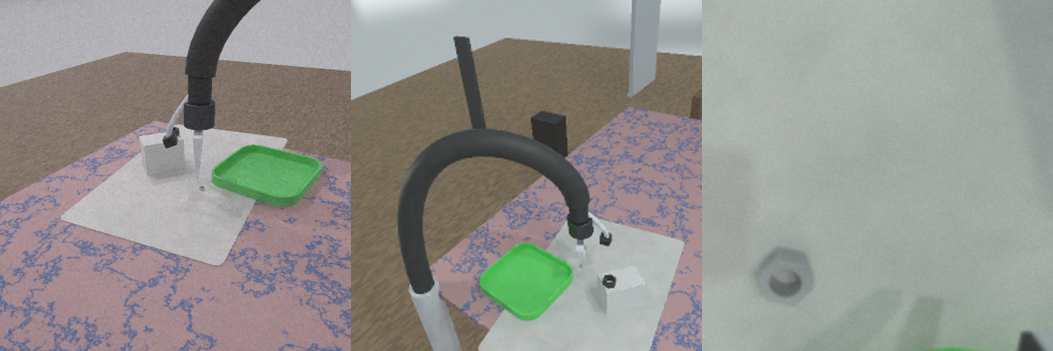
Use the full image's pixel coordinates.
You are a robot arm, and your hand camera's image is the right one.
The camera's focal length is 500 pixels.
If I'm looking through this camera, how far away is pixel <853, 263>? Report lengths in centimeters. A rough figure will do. 13 centimeters
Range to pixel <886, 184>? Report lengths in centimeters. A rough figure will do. 13 centimeters
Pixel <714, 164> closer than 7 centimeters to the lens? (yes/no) no
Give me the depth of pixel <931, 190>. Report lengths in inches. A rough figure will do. 5 inches
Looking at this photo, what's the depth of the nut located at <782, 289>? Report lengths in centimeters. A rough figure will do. 13 centimeters
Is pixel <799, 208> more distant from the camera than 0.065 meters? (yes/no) yes
